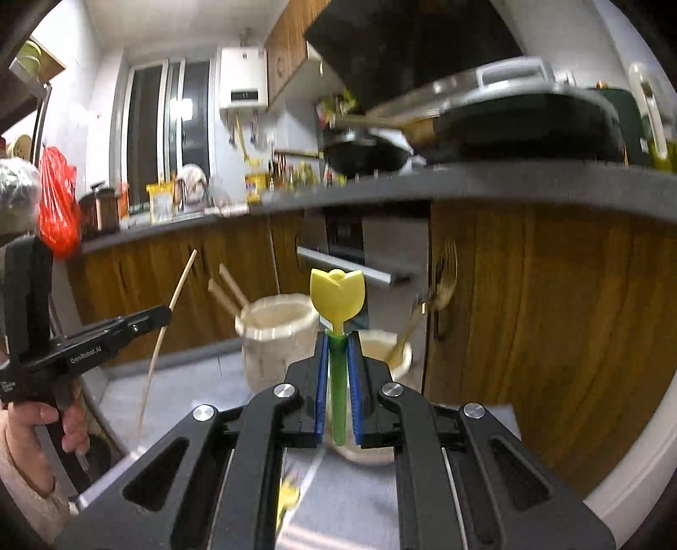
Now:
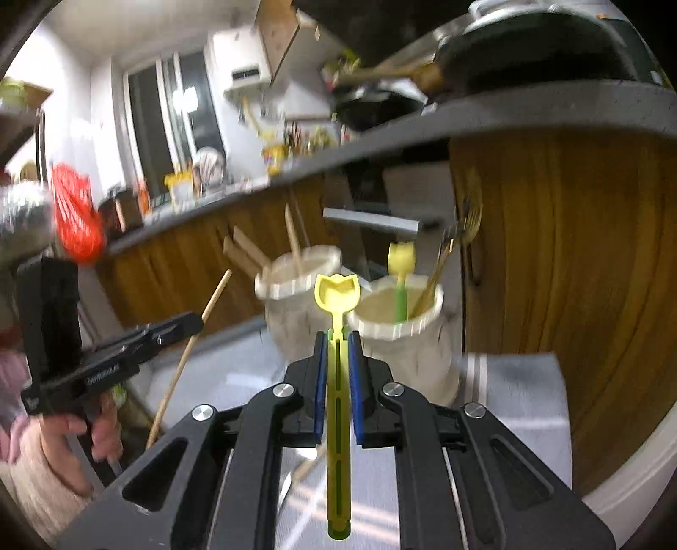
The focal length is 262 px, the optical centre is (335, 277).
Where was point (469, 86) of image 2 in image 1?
[460, 152]
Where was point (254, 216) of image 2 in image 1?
[228, 241]
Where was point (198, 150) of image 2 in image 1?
[184, 164]
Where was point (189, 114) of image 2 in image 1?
[182, 125]
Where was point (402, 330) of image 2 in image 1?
hidden
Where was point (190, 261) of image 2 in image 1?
[159, 276]
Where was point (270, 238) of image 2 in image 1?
[241, 266]
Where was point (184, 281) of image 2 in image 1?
[150, 295]
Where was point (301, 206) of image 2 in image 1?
[275, 240]
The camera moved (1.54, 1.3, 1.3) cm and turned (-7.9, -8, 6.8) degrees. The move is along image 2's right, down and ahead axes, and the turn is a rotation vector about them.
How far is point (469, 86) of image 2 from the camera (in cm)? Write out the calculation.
Match in image 1: (460, 152)
Lens distortion: too large to triangulate
Estimated depth: about 23.1 cm
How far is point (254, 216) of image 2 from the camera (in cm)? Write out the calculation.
Match in image 1: (228, 241)
Lens distortion: too large to triangulate
Estimated depth: about 125.4 cm
